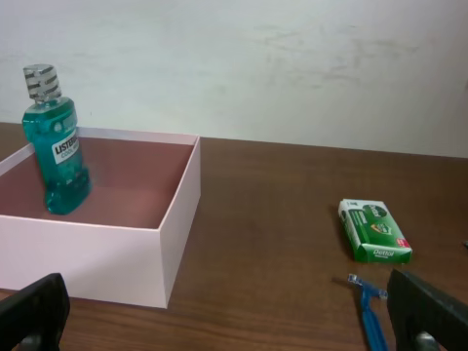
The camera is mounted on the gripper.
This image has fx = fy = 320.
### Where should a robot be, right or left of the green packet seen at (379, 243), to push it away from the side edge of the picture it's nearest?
right

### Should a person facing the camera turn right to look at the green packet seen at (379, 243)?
no

